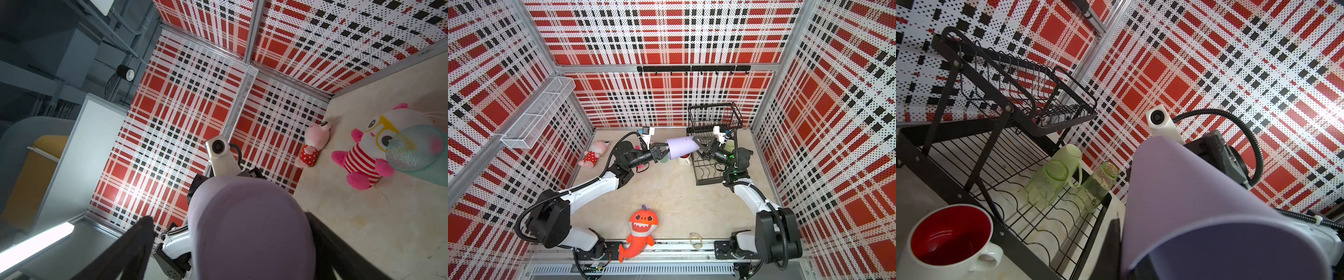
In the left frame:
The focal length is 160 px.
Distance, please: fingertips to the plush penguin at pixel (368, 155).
Close to 42.7 centimetres.
